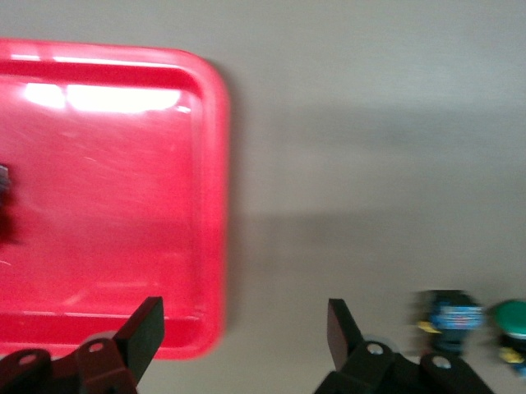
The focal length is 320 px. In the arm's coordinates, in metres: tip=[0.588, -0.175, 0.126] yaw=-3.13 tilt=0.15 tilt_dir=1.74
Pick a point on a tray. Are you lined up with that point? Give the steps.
Tray: at (113, 131)
Going straight down, the gripper lands at: (250, 234)
Error right in the picture ≈ -0.110 m
Error up in the picture ≈ 0.095 m
Picture right, in the arm's axes = (cos(yaw), sin(yaw)) = (cos(-3.13), sin(-3.13)) = (-1.000, -0.012)
Picture up, in the arm's axes = (-sin(yaw), cos(yaw)) = (0.012, -1.000)
Move = error right × picture right + error up × picture up = -0.110 × (-1.000, -0.012) + 0.095 × (0.012, -1.000) = (0.111, -0.094) m
Target = tip + move = (0.588, -0.175) + (0.111, -0.094) = (0.699, -0.269) m
Distance to move = √(0.111² + (-0.094)²) = 0.145 m
Lined up (within 0.02 m)? 0.145 ≥ 0.02, so no
